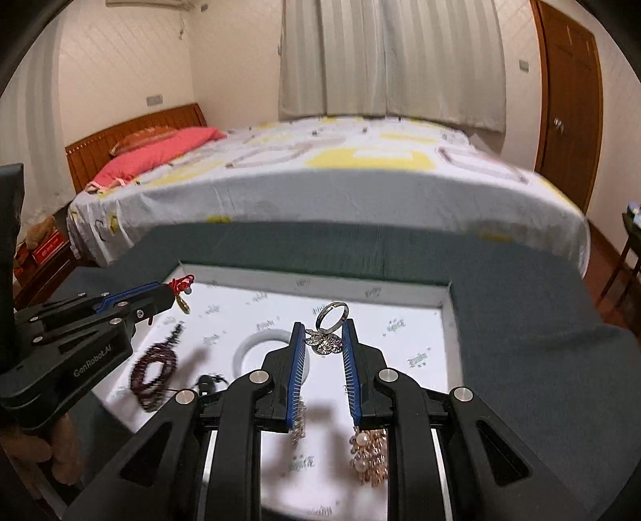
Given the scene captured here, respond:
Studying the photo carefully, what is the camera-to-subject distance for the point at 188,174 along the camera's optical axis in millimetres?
617

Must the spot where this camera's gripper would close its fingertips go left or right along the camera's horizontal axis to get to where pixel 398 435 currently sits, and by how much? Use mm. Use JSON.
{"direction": "right", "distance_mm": 18}

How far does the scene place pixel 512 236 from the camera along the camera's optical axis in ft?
1.16

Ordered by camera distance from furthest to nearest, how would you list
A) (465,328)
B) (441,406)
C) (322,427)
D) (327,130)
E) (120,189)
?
(327,130) → (120,189) → (465,328) → (322,427) → (441,406)

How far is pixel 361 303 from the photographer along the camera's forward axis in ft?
0.82

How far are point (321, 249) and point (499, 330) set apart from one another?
26.7 cm

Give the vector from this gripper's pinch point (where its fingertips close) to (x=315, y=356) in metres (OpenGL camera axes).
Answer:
(-0.009, -0.040, -0.078)

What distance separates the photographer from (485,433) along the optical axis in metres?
0.05

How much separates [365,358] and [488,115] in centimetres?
190.3

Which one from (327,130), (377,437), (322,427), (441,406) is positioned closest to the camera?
(441,406)

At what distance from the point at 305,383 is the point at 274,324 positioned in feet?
0.24

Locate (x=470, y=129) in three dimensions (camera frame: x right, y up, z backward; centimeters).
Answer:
(104.5, 99.4, -130.8)

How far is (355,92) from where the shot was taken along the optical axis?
135.4 cm

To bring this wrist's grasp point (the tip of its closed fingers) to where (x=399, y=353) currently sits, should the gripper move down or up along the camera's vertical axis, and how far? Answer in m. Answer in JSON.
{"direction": "down", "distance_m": 0.038}

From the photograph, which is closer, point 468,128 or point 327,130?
point 327,130

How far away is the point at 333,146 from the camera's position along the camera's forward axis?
0.61 meters

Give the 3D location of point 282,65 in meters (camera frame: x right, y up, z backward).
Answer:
(-0.312, 1.515, -1.349)

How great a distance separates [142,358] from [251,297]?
0.15 meters

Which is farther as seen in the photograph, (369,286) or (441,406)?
(369,286)

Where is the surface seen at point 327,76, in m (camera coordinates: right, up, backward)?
(0.021, 1.321, -1.310)

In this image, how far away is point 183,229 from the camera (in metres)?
0.49

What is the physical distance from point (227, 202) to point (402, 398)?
1.719 feet

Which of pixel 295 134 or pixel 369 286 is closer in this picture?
pixel 369 286

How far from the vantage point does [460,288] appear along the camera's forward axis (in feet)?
0.88

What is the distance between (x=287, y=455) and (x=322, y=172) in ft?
1.37

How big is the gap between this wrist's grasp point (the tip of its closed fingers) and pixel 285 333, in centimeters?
11.0

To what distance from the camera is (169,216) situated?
55.5cm
